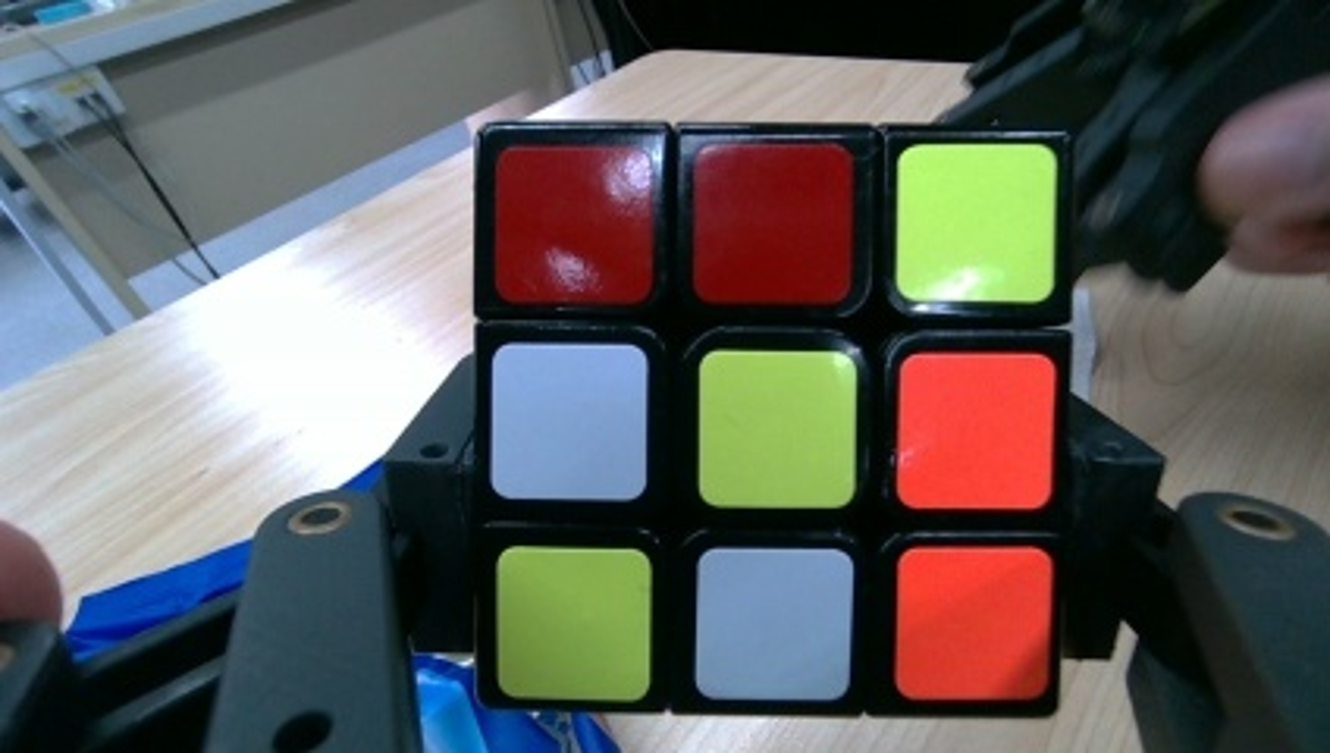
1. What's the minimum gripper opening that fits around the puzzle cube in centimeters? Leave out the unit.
6.1
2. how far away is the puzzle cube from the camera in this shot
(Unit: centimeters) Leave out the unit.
6.9
